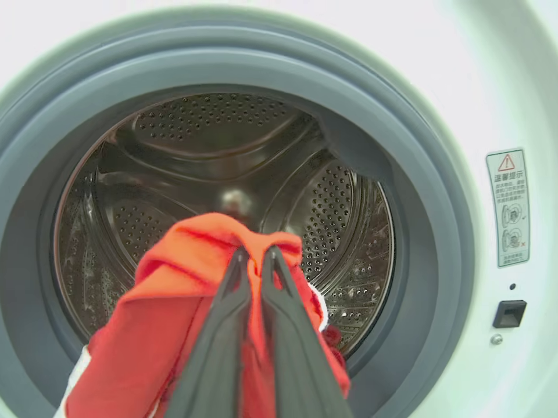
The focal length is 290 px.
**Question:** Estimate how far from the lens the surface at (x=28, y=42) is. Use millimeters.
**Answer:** roughly 108 millimeters

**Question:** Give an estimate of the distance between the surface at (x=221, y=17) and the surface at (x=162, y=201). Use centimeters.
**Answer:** roughly 36.4 centimeters

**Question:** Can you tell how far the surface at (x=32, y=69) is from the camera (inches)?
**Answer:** roughly 4.4 inches

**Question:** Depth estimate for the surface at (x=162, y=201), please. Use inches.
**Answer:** roughly 17.3 inches

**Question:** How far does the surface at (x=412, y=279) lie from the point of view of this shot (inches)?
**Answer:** roughly 8.4 inches

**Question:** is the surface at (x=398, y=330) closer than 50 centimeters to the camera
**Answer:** yes

